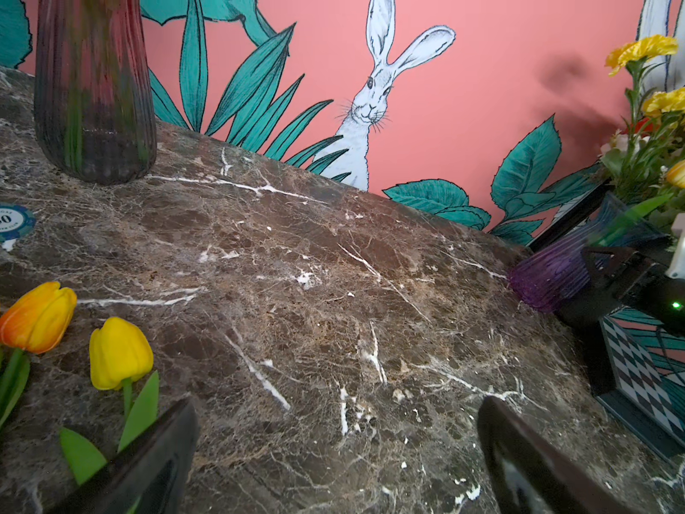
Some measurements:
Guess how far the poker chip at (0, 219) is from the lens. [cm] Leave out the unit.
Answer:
23.3
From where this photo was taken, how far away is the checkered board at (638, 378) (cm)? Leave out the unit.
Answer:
52.5
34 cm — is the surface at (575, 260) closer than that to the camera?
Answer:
No.
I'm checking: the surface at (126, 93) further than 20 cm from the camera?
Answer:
Yes.
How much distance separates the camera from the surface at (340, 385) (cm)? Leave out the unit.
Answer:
28.9
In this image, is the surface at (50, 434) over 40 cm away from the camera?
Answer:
No.
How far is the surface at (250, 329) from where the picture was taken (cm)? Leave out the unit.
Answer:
28.1
